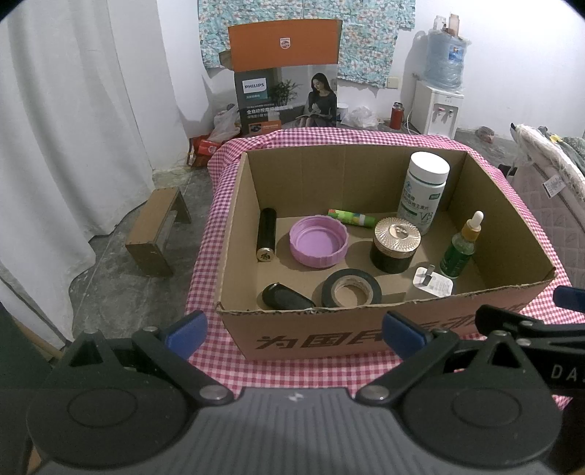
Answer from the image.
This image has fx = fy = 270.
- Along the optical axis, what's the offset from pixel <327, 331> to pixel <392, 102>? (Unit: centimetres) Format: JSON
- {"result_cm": 136.3}
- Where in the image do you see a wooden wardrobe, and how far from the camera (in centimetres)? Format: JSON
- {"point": null, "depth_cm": null}
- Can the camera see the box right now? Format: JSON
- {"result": true}
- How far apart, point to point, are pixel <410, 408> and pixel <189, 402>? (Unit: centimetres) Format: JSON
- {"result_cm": 5.4}
